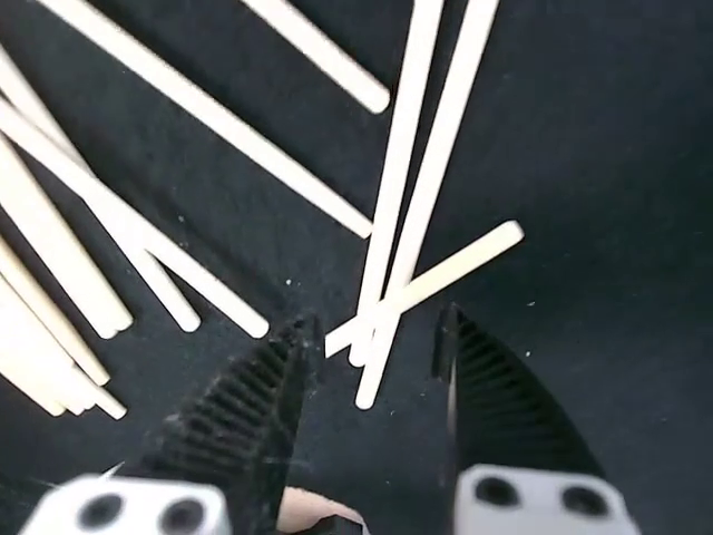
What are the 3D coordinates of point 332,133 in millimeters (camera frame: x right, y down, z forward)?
(-4, -31, 122)

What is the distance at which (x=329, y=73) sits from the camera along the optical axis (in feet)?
0.374

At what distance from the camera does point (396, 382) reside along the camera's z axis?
0.161 metres

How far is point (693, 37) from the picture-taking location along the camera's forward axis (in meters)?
0.108

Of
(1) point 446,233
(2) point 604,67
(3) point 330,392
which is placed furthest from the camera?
(3) point 330,392

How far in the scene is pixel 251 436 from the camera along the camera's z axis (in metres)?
0.092

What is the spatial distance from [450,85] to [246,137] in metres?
0.050

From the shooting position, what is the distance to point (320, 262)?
140 millimetres

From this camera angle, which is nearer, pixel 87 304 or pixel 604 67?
pixel 604 67

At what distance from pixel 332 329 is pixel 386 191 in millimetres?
48

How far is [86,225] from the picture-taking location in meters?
0.137

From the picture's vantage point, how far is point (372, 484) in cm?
18.7

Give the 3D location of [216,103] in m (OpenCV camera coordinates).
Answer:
(-0.032, -0.037, 0.120)

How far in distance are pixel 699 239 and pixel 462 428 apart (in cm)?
8.9

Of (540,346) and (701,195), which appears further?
(540,346)

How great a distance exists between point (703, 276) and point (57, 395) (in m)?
0.201

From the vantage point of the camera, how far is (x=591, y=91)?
0.377ft

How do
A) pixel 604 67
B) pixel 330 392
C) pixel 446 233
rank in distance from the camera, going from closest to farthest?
pixel 604 67, pixel 446 233, pixel 330 392

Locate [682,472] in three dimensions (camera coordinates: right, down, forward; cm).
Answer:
(11.6, 7.4, 17.6)

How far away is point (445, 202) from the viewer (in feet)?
0.425

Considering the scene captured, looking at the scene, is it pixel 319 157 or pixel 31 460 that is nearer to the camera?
pixel 319 157

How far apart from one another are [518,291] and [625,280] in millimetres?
28

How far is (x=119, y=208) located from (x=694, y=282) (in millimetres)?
155
